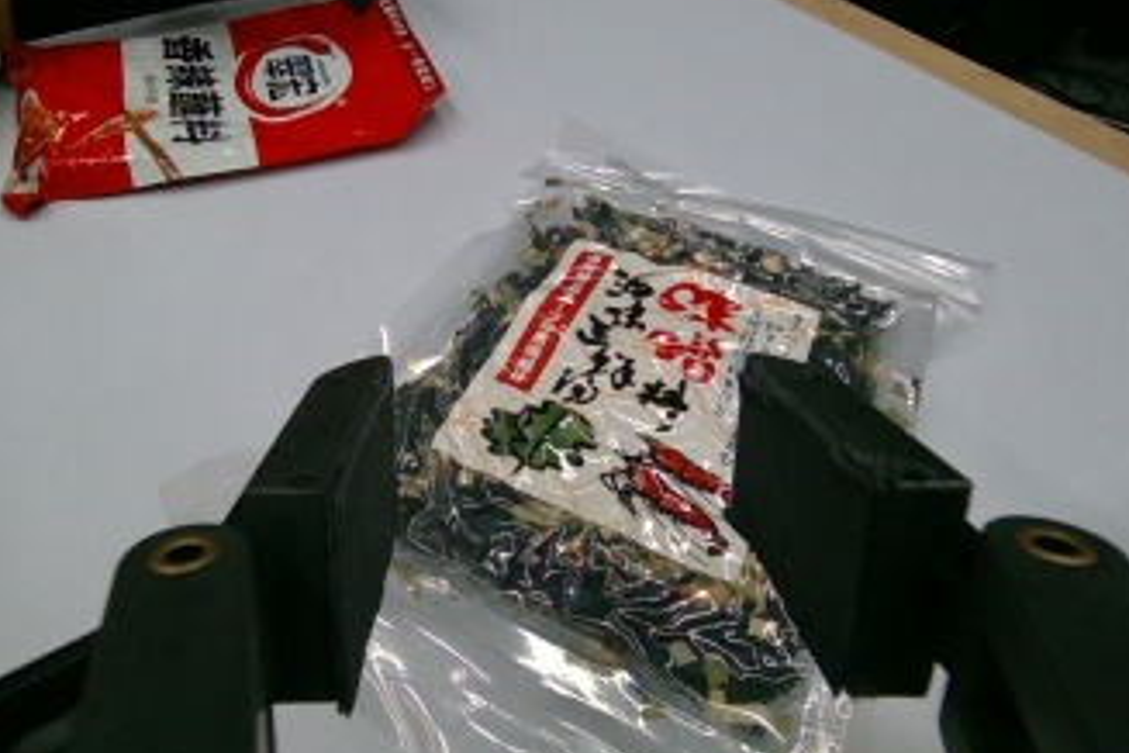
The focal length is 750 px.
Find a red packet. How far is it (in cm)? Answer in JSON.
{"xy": [298, 84], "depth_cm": 40.0}
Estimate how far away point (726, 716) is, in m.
0.189
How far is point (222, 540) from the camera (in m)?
0.067
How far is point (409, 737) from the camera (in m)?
0.182
